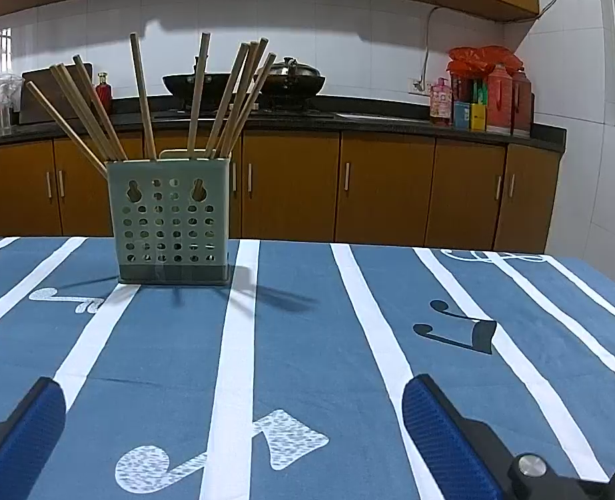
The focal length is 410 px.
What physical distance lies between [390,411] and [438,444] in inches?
7.86

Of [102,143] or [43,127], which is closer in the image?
[102,143]

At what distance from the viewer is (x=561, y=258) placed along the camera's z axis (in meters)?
0.664

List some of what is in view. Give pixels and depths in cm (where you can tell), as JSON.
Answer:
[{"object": "pale green perforated utensil holder", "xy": [173, 224], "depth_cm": 42.1}, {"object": "wok", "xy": [209, 83]}, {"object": "blue striped tablecloth", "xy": [337, 401], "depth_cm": 28.8}]

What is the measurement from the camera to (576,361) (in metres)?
0.347

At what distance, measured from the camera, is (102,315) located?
0.366 metres

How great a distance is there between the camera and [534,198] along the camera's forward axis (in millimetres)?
1800

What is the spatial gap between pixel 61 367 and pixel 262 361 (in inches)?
6.63

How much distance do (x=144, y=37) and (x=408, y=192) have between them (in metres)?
1.489

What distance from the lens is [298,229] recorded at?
5.463 ft

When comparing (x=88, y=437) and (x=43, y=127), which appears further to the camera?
(x=43, y=127)

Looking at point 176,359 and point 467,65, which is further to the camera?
point 467,65

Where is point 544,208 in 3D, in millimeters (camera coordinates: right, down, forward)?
(1223, -219, 1832)

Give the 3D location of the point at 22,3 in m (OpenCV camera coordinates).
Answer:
(-1.394, -1.329, 1.450)

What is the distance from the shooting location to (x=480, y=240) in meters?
1.823

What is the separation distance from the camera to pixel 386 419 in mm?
272

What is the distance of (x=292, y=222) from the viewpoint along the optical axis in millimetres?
1650

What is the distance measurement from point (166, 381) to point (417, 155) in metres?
1.549
